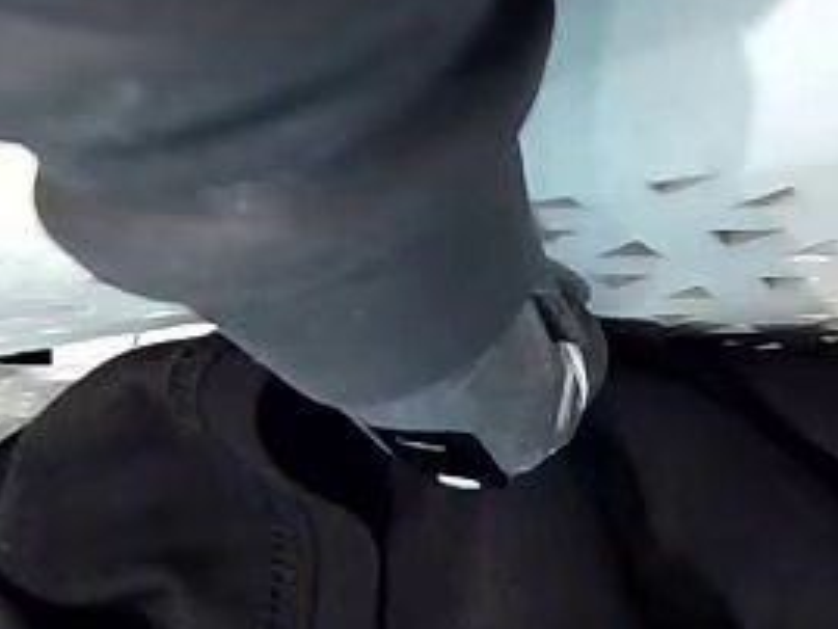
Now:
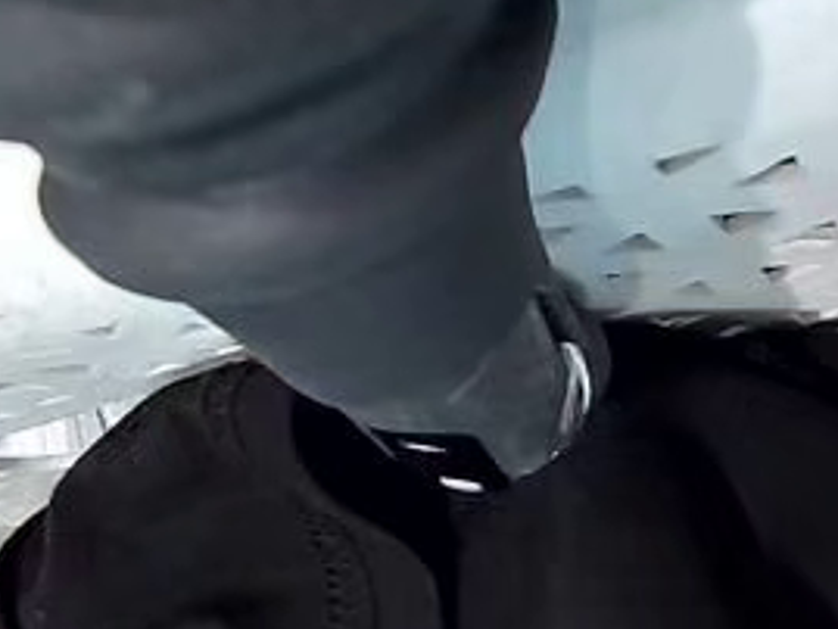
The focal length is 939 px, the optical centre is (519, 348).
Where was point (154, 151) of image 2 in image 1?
on the gripper
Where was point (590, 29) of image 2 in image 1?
moved
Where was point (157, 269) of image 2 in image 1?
on the gripper
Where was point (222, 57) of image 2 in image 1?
on the gripper
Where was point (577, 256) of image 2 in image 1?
moved
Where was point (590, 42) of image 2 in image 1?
moved
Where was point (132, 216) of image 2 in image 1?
on the gripper
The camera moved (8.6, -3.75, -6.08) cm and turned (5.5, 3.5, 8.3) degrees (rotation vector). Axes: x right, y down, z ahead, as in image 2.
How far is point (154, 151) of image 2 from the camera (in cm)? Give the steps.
In image 1: it moves with the camera, so can't triangulate
Depth ≈ 5.3 cm
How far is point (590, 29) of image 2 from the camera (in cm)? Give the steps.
In image 1: it moved, so can't triangulate
Depth ≈ 6.5 cm
